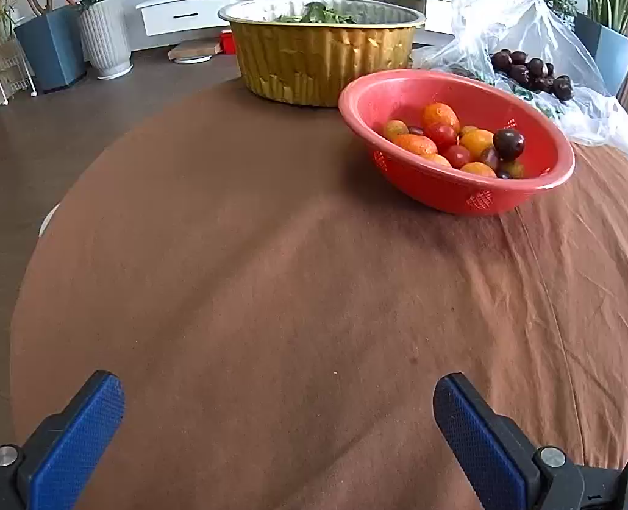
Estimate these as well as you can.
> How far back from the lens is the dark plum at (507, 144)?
roughly 26.4 cm
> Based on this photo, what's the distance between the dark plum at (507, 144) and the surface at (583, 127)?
roughly 15.8 cm
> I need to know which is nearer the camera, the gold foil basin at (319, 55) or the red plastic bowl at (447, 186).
the red plastic bowl
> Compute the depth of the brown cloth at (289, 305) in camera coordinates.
roughly 21.7 cm
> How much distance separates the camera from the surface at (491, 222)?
roughly 27.1 cm
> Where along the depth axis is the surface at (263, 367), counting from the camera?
roughly 19.0 cm
